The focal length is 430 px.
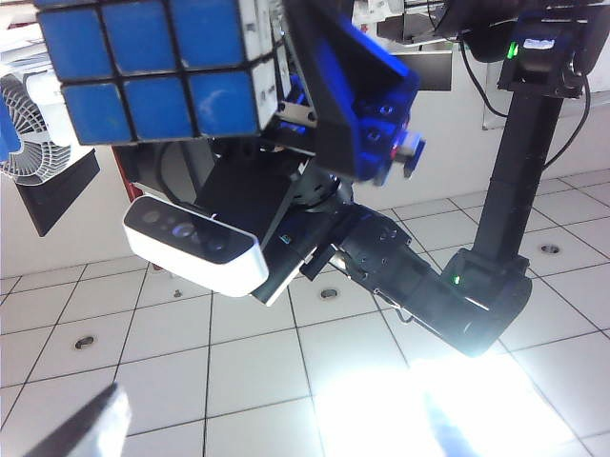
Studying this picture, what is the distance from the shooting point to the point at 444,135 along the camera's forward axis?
3518 mm

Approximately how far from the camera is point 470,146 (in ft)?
11.854

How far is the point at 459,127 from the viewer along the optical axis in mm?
3517

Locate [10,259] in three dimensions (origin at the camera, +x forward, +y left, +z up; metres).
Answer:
(3.345, 2.303, -0.249)

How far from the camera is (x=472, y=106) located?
346.8 centimetres

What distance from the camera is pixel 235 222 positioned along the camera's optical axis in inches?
9.71

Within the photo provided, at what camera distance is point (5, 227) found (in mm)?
3240

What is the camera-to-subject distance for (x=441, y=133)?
350.2 centimetres

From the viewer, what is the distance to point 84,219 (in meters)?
3.365

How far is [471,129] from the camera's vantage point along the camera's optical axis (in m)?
3.553
